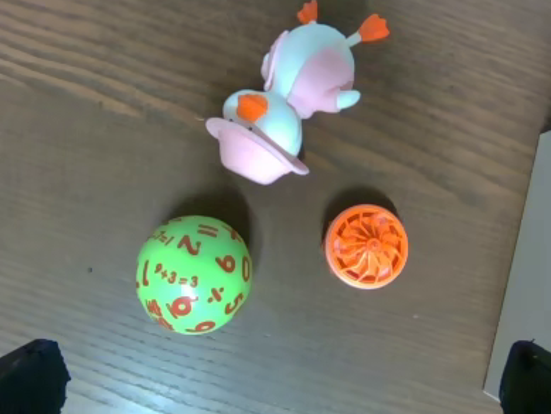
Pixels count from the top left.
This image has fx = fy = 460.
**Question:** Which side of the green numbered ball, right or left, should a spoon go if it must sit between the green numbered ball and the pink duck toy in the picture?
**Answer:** right

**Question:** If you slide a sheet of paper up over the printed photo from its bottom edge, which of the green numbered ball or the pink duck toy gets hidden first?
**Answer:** the green numbered ball

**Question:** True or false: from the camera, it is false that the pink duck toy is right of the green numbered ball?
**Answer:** false

